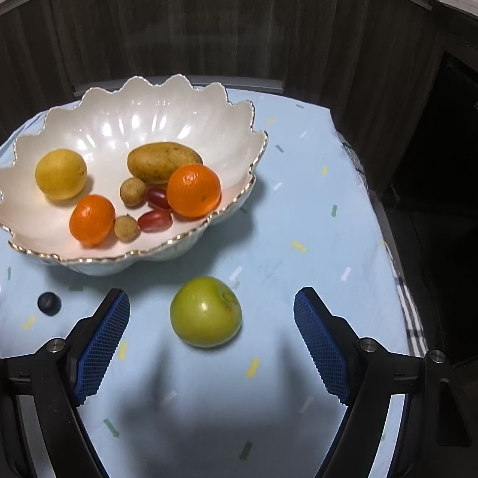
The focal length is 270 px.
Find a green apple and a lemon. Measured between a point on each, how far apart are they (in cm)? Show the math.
Green apple: at (206, 316), depth ~ 15.4 cm
Lemon: at (60, 171), depth ~ 23.0 cm
Difference in the image plane ~ 18.1 cm
Depth difference = 23.0 - 15.4 = 7.6 cm
Total distance = sqrt(difference in the image plane**2 + depth difference**2) = sqrt(18.1**2 + 7.6**2) = 19.6 cm
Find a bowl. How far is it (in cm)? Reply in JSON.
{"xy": [108, 124], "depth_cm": 32.0}
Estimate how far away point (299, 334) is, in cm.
17.9
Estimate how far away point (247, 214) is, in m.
0.253
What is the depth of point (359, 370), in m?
0.063
